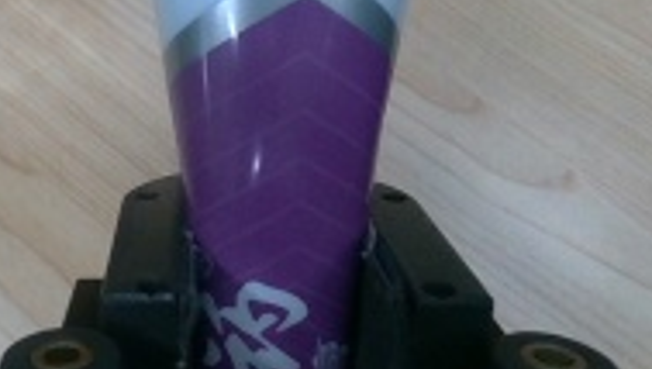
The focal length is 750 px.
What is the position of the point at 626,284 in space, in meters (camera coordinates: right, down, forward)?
(0.082, 0.028, 0.227)

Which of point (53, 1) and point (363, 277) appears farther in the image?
point (53, 1)

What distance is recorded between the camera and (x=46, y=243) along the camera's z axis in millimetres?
189

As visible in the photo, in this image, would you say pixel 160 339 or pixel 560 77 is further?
pixel 560 77

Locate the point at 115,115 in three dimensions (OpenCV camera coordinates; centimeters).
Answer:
(-5.8, -1.9, 20.0)

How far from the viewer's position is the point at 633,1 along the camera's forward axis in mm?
244

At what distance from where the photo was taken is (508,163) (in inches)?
8.85

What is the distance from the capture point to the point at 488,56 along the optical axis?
229mm

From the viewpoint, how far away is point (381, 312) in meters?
0.083

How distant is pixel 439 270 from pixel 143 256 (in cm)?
3.2

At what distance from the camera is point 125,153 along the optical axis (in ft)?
0.652

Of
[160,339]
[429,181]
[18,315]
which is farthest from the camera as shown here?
[429,181]

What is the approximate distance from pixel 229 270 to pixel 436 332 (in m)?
0.023

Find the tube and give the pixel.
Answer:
[270,84]

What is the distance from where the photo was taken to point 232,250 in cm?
8.2

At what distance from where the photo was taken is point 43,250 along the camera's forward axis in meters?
0.189

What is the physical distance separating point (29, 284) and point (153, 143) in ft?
0.166

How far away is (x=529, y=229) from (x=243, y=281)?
0.505 ft
